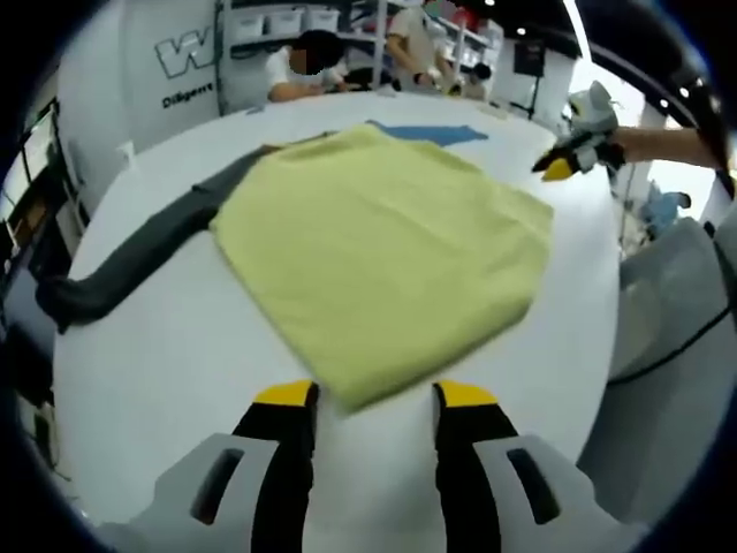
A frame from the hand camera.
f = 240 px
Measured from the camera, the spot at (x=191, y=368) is 0.12 metres away.
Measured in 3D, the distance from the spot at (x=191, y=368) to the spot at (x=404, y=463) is 0.14 metres.
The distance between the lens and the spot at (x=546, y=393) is 0.12 metres.
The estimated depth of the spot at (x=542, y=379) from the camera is 0.13 metres.
